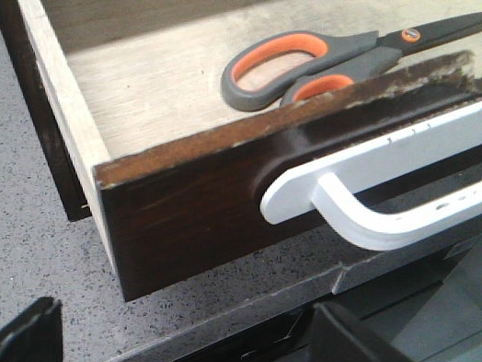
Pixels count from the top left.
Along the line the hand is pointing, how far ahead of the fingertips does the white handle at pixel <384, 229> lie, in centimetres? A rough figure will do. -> That'd be 4 cm.
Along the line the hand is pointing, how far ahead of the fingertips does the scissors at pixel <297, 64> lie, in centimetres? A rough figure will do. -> That'd be 19 cm.
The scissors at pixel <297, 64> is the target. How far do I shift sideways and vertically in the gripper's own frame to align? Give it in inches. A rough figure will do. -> To line the gripper up with the scissors at pixel <297, 64> in its own frame, it should move 3 in right and 2 in up.
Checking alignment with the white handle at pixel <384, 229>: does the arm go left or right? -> The white handle at pixel <384, 229>? right.
